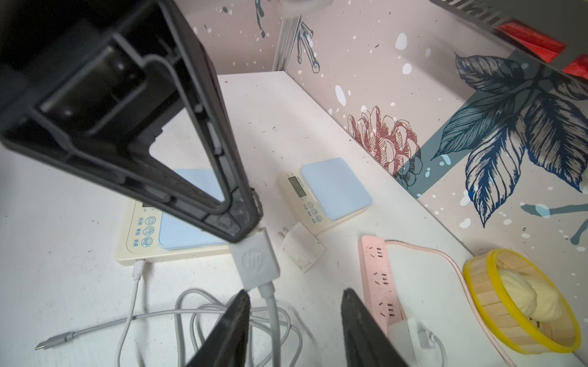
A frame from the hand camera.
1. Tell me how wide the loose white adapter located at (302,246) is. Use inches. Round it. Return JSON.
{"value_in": 2}
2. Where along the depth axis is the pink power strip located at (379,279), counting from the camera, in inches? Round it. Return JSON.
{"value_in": 13}
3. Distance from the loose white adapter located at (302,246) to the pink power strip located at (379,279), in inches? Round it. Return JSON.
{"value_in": 6}
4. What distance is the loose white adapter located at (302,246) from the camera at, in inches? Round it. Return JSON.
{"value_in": 12}
